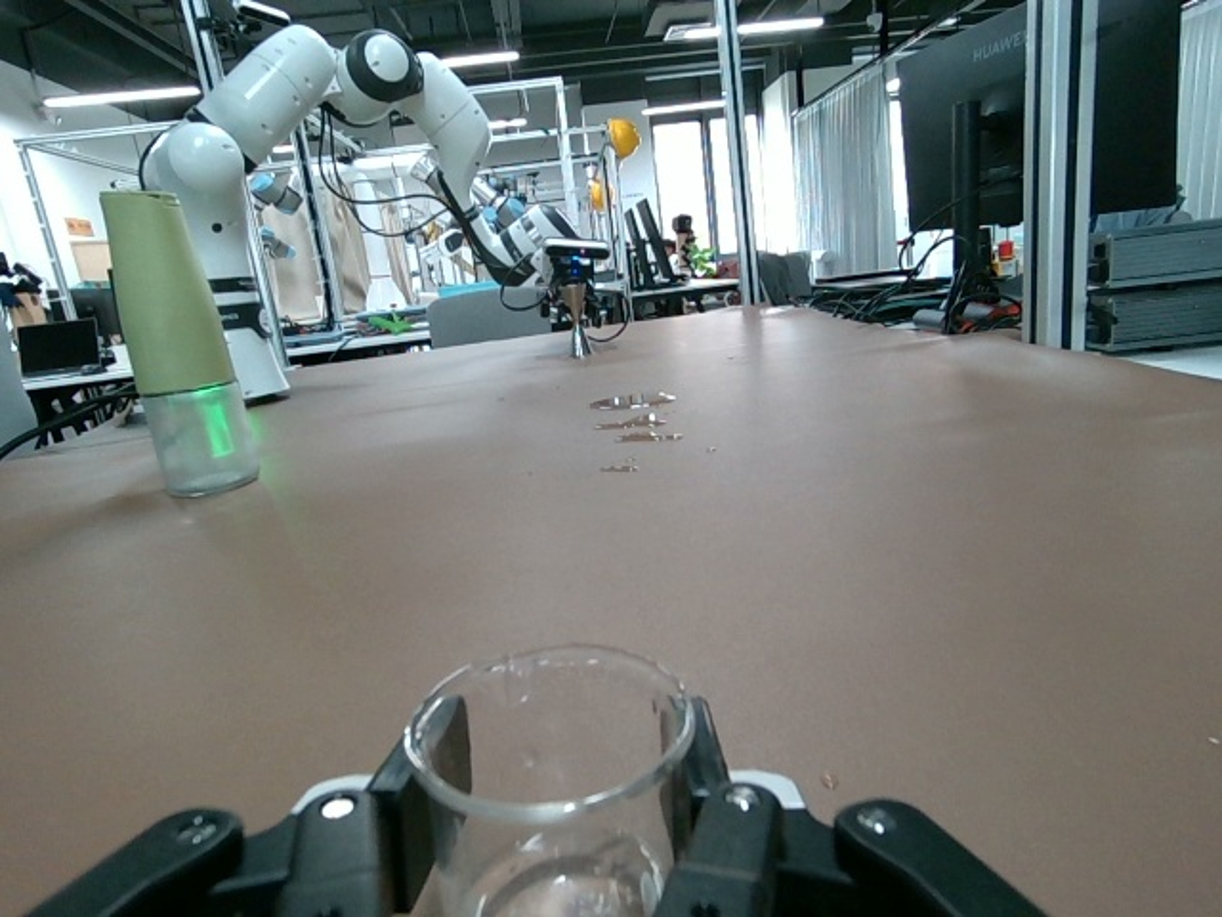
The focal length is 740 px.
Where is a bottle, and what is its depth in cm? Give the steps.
Location: (184, 373)
Edge pixels: (131, 191), (218, 491)
Apparent size = sqrt((218 - 131)^2 + (491 - 191)^2) = 312 px
True size ≈ 23.1 cm
Distance = focal length * true size / apparent size = 740 * 23.1 / 312 = 54.8 cm
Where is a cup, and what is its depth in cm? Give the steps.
Location: (558, 826)
Edge pixels: (421, 781), (674, 781)
Apparent size = 674 - 421 = 253 px
True size ≈ 4.3 cm
Distance = focal length * true size / apparent size = 740 * 4.3 / 253 = 12.6 cm
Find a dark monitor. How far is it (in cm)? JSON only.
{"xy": [978, 65], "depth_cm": 118.3}
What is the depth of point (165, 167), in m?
0.98
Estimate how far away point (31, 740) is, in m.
0.26
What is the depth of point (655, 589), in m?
0.32
